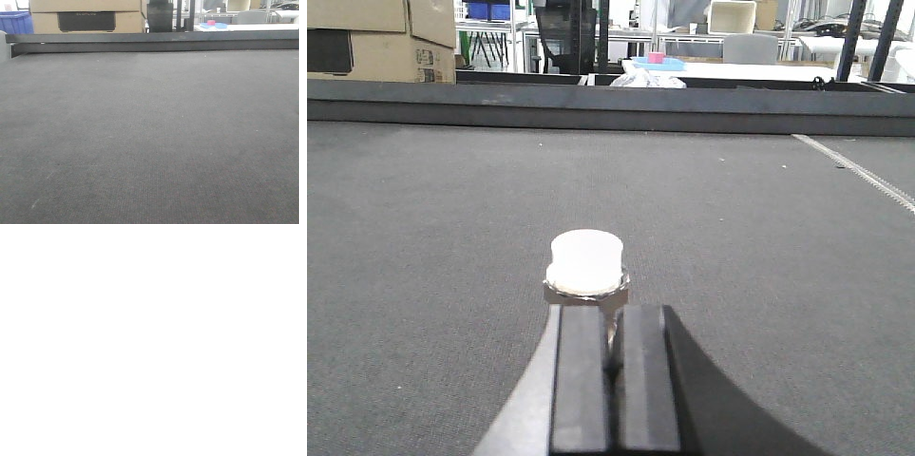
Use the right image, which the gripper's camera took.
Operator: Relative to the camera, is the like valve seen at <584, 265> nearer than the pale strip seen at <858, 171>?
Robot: yes
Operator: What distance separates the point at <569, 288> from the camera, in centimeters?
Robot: Depth: 24.7 centimeters.
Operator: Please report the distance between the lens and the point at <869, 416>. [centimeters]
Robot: 28.5 centimeters or so.
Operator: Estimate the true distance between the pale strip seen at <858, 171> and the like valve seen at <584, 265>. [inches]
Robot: Looks like 24.4 inches.
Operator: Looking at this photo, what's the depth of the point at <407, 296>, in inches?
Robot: 15.4 inches, roughly.
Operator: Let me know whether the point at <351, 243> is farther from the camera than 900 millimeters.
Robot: no
